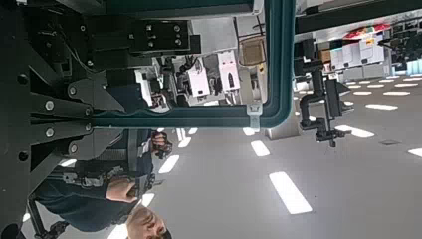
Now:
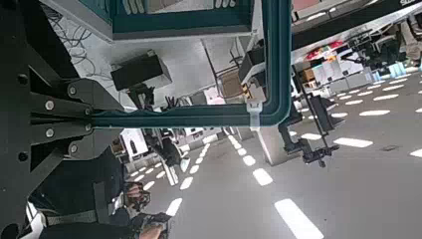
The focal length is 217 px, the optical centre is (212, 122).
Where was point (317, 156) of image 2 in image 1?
[331, 137]
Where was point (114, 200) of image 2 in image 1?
[144, 143]
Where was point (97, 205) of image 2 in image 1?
[129, 145]
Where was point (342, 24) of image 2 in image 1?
[400, 5]
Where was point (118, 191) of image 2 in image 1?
[148, 136]
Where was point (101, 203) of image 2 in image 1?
[133, 144]
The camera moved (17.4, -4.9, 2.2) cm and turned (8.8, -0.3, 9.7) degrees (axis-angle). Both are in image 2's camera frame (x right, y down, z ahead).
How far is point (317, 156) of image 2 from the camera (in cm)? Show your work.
Match in image 1: (331, 137)
Lens distortion: small
Corrected for the turn = (331, 137) rotated by (-8.8, 0.3, -9.7) degrees = (338, 150)
Disparity in x = 338 - 317 = 21 px
Pixels from centre = 338 - 212 = 126 px
Depth = (focal length · move right - pixels from centre · move ahead) / disparity = (217 · 17.4 - 126 · 2.2) / 21 = (3775.8 - 277.2) / 21 = 3498.6 / 21 = 166.6 cm
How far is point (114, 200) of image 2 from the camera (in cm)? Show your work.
Match in image 1: (144, 143)
Lens distortion: small
Corrected for the turn = (144, 143) rotated by (-8.8, 0.3, -9.7) degrees = (151, 189)
Disparity in x = 151 - 114 = 37 px
Pixels from centre = 151 - 212 = -61 px
Depth = (focal length · move right - pixels from centre · move ahead) / disparity = (217 · 17.4 - (-61) · 2.2) / 37 = (3775.8 - (-134.2)) / 37 = 3910 / 37 = 105.7 cm
